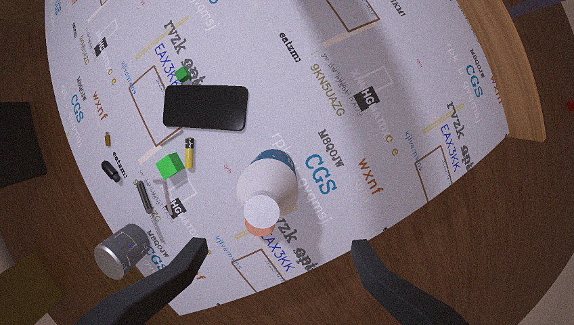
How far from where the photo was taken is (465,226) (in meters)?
1.130

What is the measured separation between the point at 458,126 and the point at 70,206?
2.164 m

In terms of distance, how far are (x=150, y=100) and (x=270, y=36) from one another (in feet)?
0.777

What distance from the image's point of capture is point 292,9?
315 mm

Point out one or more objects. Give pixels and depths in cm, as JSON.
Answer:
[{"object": "battery", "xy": [189, 153], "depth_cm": 34.2}, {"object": "hex key", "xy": [165, 193], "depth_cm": 36.1}, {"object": "block", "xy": [170, 165], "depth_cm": 32.8}, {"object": "phone", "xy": [206, 106], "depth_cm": 33.5}, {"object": "bottle", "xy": [271, 181], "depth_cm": 20.7}, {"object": "screwdriver", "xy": [147, 204], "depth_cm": 35.8}]

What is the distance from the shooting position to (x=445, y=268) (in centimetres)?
118.4

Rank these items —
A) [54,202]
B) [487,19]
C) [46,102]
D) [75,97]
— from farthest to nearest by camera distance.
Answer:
1. [54,202]
2. [46,102]
3. [75,97]
4. [487,19]

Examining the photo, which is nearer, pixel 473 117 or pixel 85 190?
pixel 473 117

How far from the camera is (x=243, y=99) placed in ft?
1.094

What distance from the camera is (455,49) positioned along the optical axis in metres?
0.320

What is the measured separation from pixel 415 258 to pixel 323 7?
1423 millimetres

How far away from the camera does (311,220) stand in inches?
14.80

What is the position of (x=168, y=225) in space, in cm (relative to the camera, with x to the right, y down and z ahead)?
(-22.8, 12.2, 37.9)

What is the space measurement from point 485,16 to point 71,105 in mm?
920

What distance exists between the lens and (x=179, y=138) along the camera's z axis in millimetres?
351

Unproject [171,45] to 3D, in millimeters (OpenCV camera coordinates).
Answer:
(-204, -207, 323)

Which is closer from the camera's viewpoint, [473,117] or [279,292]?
[473,117]

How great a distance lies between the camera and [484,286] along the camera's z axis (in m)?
1.253
